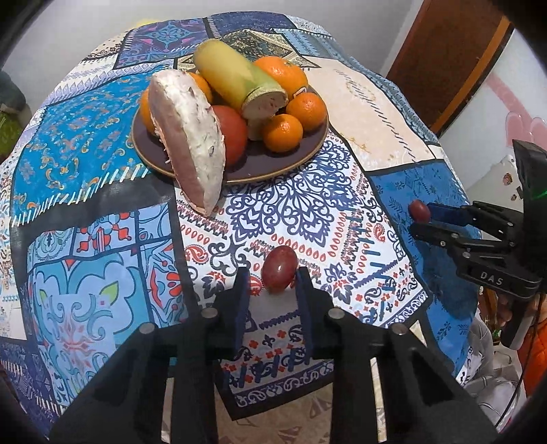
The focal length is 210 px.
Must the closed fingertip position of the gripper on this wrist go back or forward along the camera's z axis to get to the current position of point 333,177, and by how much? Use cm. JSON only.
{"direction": "forward", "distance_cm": 3.8}

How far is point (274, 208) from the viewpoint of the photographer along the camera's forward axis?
5.87 inches

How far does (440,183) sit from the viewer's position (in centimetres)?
21.0

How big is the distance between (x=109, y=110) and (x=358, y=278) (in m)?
0.308

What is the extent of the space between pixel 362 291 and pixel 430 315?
0.078 metres

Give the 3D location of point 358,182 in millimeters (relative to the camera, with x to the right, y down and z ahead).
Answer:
(74, -34, 174)

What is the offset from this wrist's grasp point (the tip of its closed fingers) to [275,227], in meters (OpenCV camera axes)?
(0.001, -0.030, 0.012)

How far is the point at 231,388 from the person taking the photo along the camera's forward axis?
0.288 feet

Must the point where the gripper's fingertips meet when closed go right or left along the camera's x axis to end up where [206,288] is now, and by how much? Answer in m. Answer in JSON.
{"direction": "left", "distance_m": 0.041}

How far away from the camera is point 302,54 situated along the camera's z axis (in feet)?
1.030

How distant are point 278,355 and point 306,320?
42 mm

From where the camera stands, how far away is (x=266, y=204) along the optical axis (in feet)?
0.494

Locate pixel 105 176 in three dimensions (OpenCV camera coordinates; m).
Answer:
(-0.145, -0.038, 0.135)

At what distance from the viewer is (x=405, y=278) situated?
0.141 meters

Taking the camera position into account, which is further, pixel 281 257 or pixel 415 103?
pixel 415 103

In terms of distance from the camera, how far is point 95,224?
0.119m

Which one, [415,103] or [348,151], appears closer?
[348,151]

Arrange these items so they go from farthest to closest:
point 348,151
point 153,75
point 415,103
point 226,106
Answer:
1. point 415,103
2. point 348,151
3. point 226,106
4. point 153,75

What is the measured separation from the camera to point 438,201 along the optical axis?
0.197 metres

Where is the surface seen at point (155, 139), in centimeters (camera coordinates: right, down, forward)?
(-10.2, -6.9, 15.0)

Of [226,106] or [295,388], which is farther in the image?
[226,106]

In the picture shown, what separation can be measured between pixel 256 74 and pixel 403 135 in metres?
0.225

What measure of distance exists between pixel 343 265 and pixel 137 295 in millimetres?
138

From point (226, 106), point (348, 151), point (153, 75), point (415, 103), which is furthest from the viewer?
point (415, 103)

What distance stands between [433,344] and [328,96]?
11.68 inches

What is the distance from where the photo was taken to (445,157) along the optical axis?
258 mm

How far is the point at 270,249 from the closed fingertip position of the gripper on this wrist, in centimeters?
1.7
